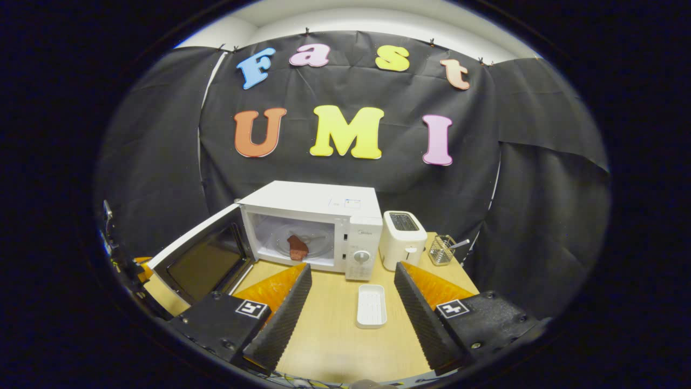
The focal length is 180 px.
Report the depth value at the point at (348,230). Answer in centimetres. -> 44.3
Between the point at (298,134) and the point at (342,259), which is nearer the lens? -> point at (342,259)
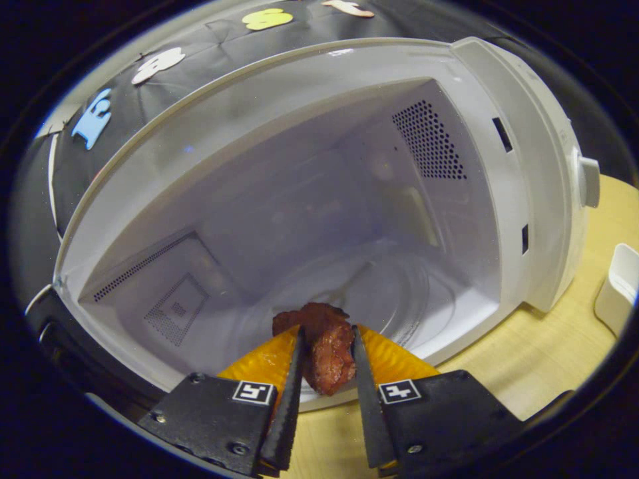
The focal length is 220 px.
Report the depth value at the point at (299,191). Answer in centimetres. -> 34.9
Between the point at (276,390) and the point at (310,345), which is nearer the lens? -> point at (276,390)
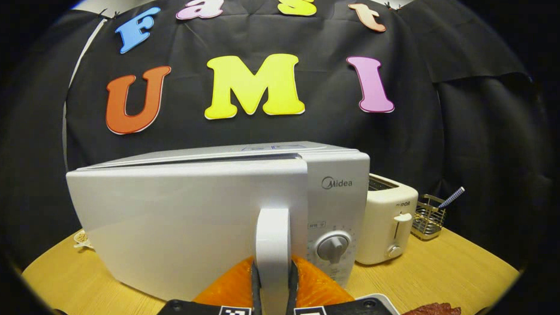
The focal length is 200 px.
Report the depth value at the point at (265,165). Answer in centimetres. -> 12.0
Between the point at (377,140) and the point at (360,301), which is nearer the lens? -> point at (360,301)
